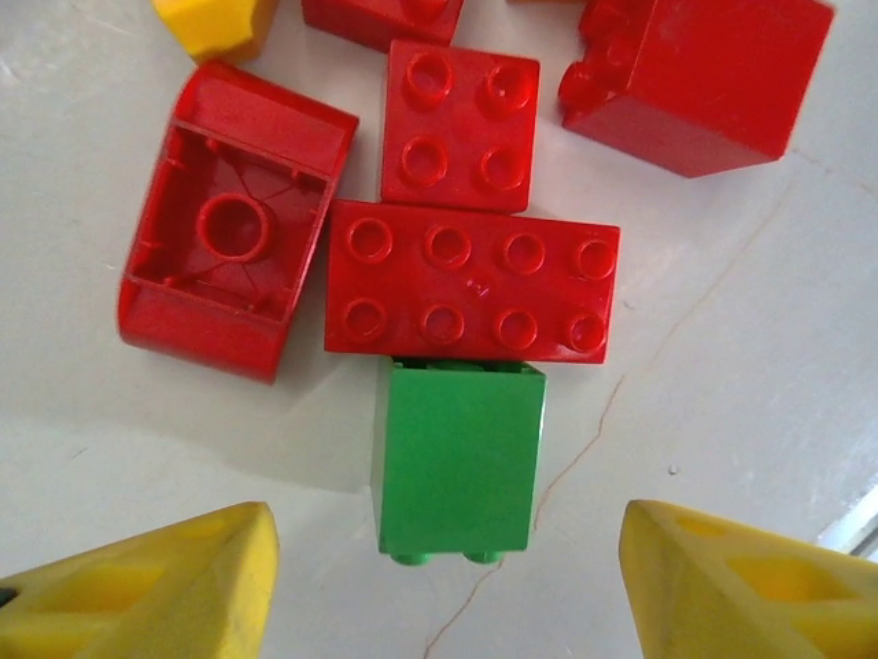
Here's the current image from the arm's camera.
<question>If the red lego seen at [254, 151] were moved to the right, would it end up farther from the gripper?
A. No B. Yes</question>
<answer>A</answer>
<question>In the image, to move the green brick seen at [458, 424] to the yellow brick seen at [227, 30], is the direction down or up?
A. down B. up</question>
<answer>B</answer>
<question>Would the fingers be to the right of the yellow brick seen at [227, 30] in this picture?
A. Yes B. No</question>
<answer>A</answer>
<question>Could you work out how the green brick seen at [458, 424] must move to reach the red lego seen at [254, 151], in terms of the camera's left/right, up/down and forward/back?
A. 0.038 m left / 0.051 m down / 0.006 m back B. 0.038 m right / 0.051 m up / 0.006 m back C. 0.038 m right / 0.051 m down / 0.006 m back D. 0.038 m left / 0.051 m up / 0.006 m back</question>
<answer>D</answer>
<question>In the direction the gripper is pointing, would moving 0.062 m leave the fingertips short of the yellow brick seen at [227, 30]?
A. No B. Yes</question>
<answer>A</answer>
